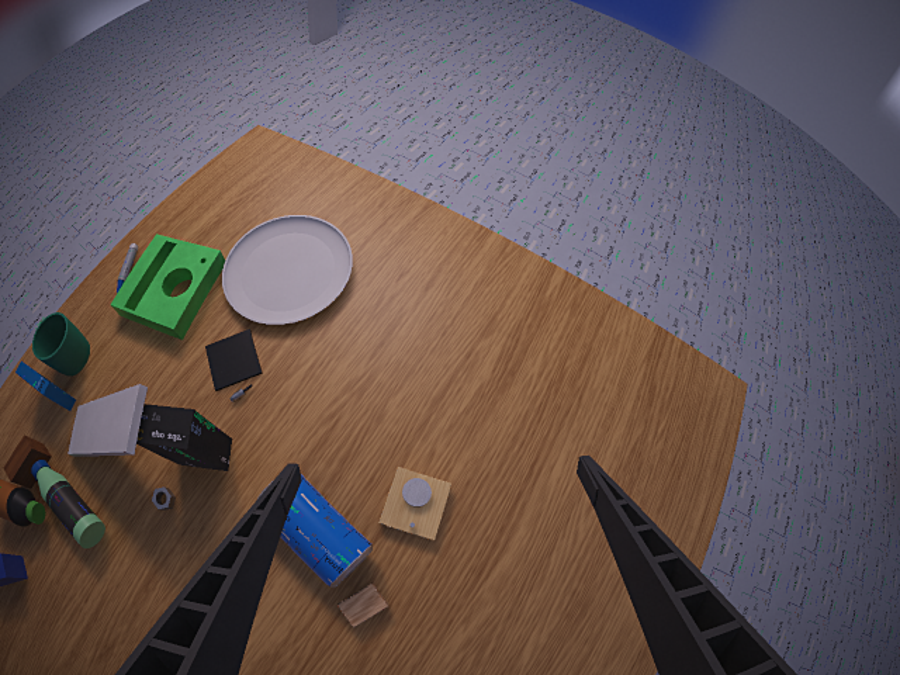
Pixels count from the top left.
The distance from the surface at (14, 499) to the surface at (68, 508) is 107 millimeters.
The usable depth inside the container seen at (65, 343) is 60 millimeters.
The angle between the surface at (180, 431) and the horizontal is 0°.
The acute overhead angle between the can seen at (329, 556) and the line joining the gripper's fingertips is 43°.
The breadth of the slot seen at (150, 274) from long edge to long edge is 24 millimeters.
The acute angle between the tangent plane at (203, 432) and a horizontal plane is 90°.
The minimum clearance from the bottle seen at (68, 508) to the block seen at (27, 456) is 12 millimeters.
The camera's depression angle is 62°.
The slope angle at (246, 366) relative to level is 0°.
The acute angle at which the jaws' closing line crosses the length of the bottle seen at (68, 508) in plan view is 30°.
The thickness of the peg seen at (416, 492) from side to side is 32 millimeters.
